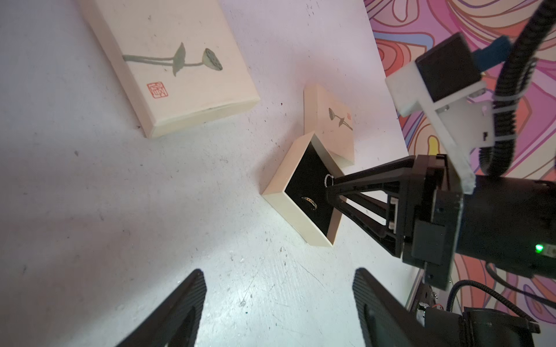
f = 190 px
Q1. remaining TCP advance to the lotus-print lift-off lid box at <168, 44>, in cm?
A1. It's 8.3cm.

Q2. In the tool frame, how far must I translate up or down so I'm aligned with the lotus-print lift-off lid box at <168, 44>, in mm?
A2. It's 100mm up.

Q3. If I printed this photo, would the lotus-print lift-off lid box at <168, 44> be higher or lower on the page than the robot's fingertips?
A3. The lotus-print lift-off lid box at <168, 44> is higher in the photo.

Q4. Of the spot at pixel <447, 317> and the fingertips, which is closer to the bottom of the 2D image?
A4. The spot at pixel <447, 317> is nearer the bottom of the 2D image than the fingertips.

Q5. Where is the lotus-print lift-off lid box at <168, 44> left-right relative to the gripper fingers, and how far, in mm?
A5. Around 71mm to the left.

